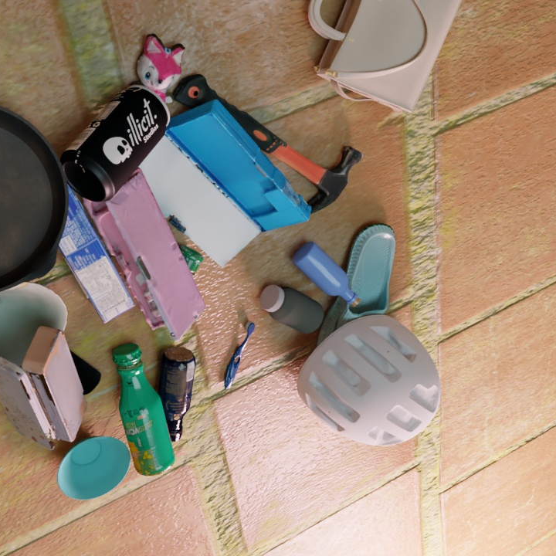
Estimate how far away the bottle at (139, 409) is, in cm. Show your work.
Opposite edges: (124, 343), (157, 474)
Actual size ≈ 21.2 cm
Size in the image = √((157 - 124)² + (474 - 343)²) = 135 px
Focal length ≈ 710 px
Distance from the camera = focal length · actual size / size in the image = 710 · 21.2 / 135 = 111.5 cm
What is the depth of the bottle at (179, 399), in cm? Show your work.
Opposite edges: (181, 346), (171, 441)
Actual size ≈ 15.5 cm
Size in the image = √((181 - 171)² + (441 - 346)²) = 96 px
Distance from the camera = focal length · actual size / size in the image = 710 · 15.5 / 96 = 114.6 cm
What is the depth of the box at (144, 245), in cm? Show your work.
Opposite edges: (116, 192), (189, 329)
Actual size ≈ 21.1 cm
Size in the image = √((189 - 116)² + (329 - 192)²) = 155 px
Distance from the camera = focal length · actual size / size in the image = 710 · 21.1 / 155 = 96.7 cm
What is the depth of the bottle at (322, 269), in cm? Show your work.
Opposite edges: (299, 248), (357, 303)
Actual size ≈ 13.1 cm
Size in the image = √((357 - 299)² + (303 - 248)²) = 80 px
Distance from the camera = focal length · actual size / size in the image = 710 · 13.1 / 80 = 116.3 cm
